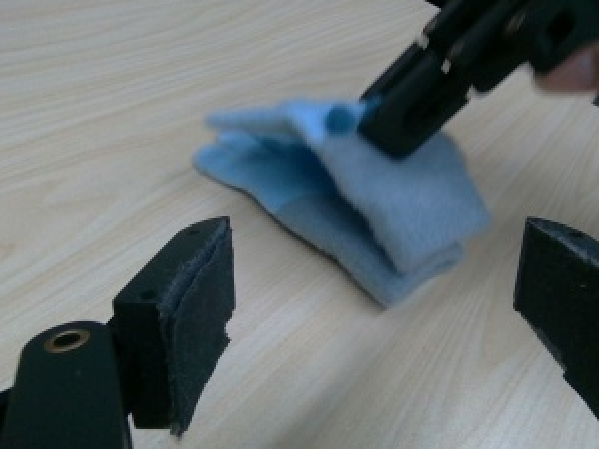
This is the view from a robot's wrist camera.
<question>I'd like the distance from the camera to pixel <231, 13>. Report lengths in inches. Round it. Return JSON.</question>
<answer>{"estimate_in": 14}</answer>
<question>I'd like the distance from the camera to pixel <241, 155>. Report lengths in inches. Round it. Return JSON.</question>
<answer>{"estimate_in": 9}</answer>
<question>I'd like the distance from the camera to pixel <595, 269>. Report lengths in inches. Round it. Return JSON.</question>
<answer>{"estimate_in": 3}</answer>
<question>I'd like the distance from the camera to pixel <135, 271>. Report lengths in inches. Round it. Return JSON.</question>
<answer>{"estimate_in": 7}</answer>
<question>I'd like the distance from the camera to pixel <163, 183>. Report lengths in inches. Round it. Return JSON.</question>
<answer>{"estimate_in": 8}</answer>
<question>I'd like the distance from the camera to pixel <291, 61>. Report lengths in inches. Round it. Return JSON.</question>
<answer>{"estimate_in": 12}</answer>
